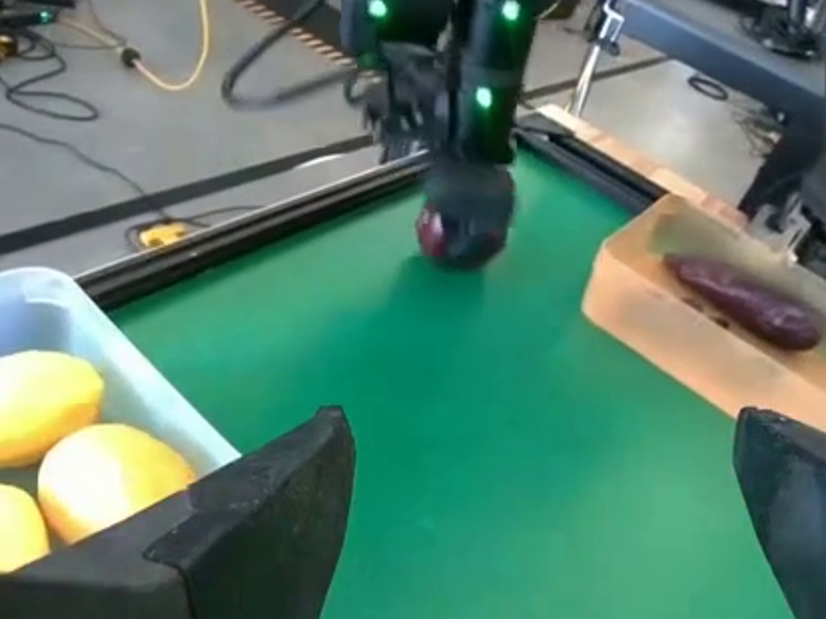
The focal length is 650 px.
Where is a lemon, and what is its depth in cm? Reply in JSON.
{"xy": [26, 398], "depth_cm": 29.7}
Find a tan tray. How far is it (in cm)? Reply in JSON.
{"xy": [717, 356], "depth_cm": 50.4}
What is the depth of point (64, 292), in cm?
33.2
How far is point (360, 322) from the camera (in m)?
0.473
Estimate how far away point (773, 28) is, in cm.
101.1
